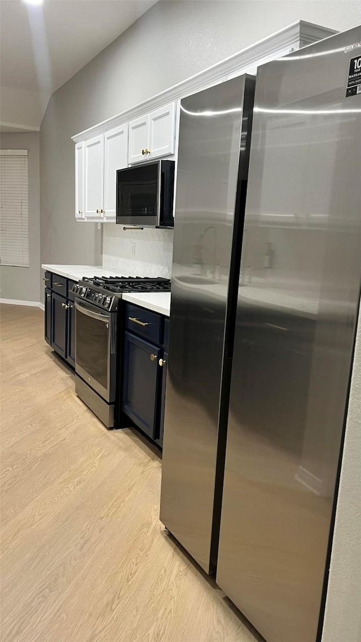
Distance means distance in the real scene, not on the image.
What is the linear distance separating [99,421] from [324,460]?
7.63 ft

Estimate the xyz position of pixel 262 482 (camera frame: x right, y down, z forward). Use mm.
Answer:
(254, 501, 1460)

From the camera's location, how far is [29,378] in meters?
4.17

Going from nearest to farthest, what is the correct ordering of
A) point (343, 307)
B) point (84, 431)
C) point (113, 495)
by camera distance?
point (343, 307) → point (113, 495) → point (84, 431)

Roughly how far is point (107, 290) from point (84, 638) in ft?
6.48

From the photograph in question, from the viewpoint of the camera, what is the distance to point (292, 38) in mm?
1979

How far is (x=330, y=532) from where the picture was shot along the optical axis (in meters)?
1.23

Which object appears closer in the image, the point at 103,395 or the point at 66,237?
the point at 103,395

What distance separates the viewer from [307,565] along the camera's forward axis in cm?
130

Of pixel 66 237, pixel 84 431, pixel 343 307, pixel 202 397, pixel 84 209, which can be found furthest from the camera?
pixel 66 237

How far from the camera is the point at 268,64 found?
4.52 feet

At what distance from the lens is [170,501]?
2018 mm

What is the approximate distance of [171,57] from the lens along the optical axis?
3.69 metres

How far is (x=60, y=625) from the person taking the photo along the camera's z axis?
5.23 feet

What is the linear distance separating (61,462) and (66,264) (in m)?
3.92

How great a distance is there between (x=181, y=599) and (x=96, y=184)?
3.52 m

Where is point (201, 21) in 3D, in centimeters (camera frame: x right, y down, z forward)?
(15, -210, 329)

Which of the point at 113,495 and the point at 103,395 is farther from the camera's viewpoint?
the point at 103,395

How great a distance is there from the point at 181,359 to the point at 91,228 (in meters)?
3.98

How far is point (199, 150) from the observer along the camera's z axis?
1.73 meters

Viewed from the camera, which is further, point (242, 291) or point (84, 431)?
point (84, 431)

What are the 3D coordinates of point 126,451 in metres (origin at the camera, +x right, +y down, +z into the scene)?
(-0.33, 0.80, 2.88)

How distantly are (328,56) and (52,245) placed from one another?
619cm
